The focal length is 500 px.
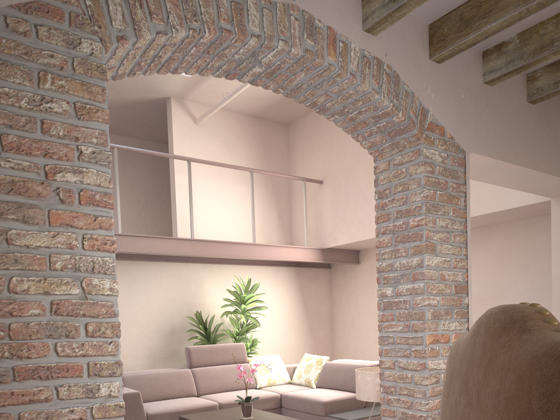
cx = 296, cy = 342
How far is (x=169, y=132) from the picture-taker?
266 inches

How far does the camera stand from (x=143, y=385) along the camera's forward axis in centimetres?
530

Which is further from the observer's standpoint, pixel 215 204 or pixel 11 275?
pixel 215 204

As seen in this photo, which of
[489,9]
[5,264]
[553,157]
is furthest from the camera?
[553,157]

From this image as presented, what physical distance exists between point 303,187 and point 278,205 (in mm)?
787

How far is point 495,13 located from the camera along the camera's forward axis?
8.35 ft

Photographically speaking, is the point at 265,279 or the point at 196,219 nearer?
the point at 196,219

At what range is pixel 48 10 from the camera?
1707 mm

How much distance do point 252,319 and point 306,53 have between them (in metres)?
4.31

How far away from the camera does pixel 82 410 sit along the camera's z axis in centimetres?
179

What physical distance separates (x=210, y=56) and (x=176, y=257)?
14.7 ft

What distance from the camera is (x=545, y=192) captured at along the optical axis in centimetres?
427

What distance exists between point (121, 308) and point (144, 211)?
104 inches

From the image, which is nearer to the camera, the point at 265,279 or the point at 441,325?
the point at 441,325

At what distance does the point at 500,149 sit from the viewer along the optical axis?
3333 millimetres

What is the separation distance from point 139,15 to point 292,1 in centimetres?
79

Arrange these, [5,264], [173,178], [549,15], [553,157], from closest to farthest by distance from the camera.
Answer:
[5,264] < [549,15] < [553,157] < [173,178]

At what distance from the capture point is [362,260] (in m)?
7.57

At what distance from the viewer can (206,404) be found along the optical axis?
5.13 m

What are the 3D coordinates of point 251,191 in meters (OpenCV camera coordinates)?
(-0.59, -1.98, 6.48)

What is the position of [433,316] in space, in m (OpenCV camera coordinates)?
(0.82, -0.15, 2.96)

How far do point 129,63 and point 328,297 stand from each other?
6.26 m

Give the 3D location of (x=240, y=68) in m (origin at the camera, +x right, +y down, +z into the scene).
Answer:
(-0.28, -1.35, 2.45)
